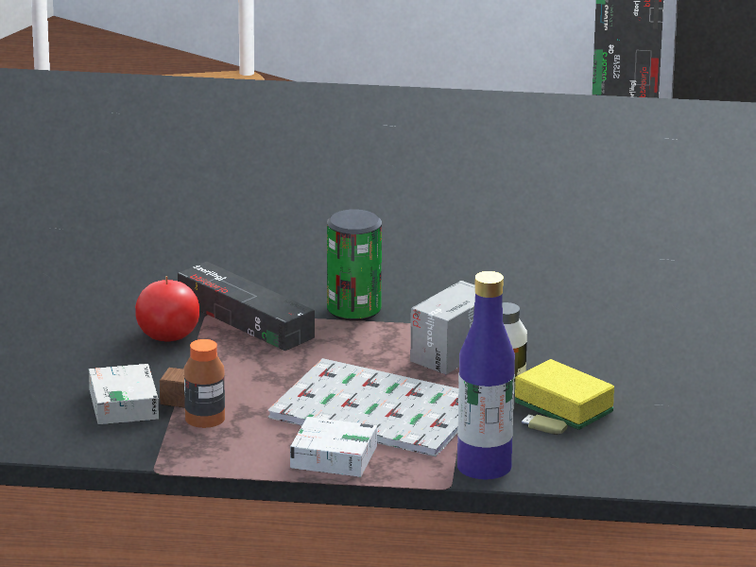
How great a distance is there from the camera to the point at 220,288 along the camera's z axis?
11.677 feet

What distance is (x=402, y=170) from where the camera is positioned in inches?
156.74

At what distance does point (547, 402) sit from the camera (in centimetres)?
334.6

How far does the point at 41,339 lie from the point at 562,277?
659 mm

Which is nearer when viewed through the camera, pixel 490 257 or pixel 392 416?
pixel 392 416

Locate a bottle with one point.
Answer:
[486,386]

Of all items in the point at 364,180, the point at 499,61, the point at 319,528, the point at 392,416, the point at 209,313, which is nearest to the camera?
the point at 392,416

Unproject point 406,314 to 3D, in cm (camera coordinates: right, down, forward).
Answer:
(3.5, 3.7, 358.9)

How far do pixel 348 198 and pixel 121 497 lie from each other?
1.26 m

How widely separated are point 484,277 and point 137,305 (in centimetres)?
53.1

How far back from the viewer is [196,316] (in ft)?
11.48

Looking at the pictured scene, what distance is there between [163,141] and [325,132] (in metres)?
0.23

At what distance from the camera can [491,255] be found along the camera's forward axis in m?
3.74

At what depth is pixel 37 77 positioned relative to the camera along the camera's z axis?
427.7cm

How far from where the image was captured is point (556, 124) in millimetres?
4130

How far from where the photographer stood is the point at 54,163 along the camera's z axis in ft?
13.11

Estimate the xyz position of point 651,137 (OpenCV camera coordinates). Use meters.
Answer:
(0.380, -0.203, 4.090)
